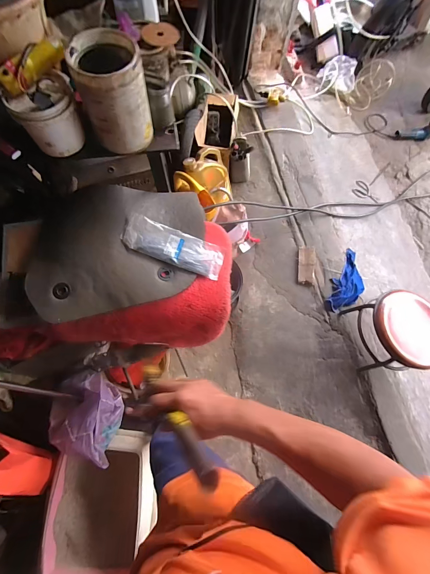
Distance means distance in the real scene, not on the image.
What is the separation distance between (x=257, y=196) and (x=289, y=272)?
0.447 m

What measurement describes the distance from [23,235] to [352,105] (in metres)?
2.007

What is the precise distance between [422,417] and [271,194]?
1165mm

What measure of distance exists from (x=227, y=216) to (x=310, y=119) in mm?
811

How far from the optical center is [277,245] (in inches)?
54.53

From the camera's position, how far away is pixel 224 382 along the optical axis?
4.011 ft

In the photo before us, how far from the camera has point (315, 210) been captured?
1.386 metres

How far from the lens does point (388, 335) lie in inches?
40.00

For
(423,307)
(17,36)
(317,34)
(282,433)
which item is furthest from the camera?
(317,34)

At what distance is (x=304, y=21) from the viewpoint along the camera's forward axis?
1.932 metres

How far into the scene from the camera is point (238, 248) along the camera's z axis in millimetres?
1365

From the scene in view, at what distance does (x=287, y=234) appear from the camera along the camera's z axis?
1.383 metres

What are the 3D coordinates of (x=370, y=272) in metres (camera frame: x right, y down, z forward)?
(0.722, -0.066, 1.342)

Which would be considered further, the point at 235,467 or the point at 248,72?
the point at 248,72

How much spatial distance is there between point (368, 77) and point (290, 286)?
5.064 feet

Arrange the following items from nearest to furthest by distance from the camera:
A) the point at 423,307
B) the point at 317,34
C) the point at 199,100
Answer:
the point at 423,307 → the point at 199,100 → the point at 317,34

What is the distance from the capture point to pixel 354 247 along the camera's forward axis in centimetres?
137.0

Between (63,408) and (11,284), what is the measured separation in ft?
1.702

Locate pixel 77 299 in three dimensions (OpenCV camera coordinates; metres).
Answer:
(-0.330, 0.029, 0.692)

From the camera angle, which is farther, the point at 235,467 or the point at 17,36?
the point at 235,467

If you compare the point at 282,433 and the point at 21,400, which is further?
the point at 21,400

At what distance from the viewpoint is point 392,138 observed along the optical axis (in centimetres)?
176.8

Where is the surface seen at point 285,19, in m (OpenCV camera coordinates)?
(0.353, -1.345, 1.452)
